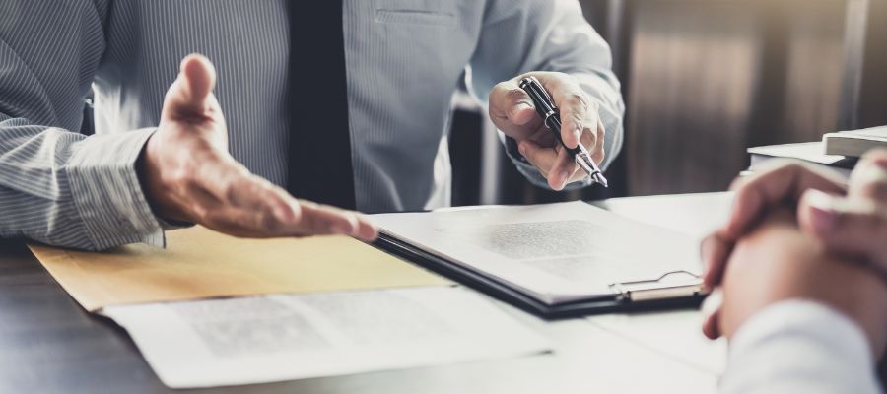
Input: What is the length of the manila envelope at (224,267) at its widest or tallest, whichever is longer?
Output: about 0.293 metres
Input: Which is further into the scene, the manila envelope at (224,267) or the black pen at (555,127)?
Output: the black pen
